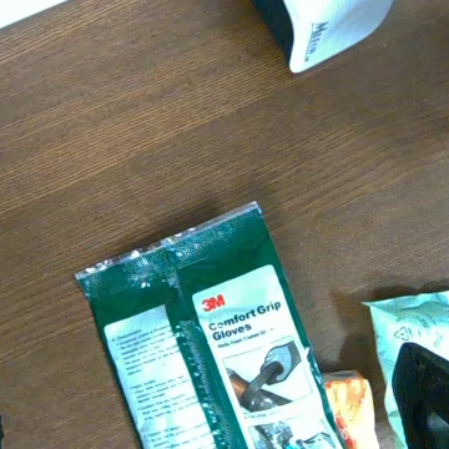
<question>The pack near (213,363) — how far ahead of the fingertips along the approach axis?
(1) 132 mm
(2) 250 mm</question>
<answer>(1) 132 mm</answer>
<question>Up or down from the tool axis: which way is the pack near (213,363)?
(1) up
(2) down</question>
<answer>(2) down</answer>
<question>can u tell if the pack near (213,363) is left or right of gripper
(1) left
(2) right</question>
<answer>(2) right</answer>
